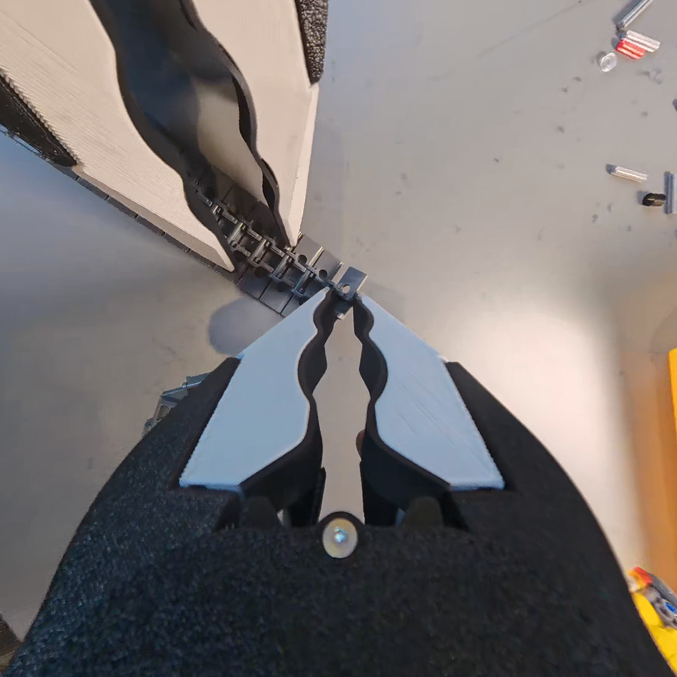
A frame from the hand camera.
The additional distance from the camera to the point at <591, 314>, beyond the point at <111, 335>, is 2.1 inches.
The additional distance from the camera to the point at <646, 537>, beyond the point at <273, 0>, is 6.5 inches.
The point at <28, 237> lies at roughly 5.2 inches from the camera.
In the real scene, the point at <111, 335> and the point at <124, 247> are separated by 1.5 inches, point to point.
As the crow flies, the point at <28, 237> to the point at <273, 0> is 5.1 inches.
The estimated depth of the point at <139, 38> from the camera is 5.1 inches.
The picture puts the point at <124, 247> at a depth of 5.5 inches.
Straight-line distance, the point at <591, 314> to the point at <139, 38>: 10.6 inches.
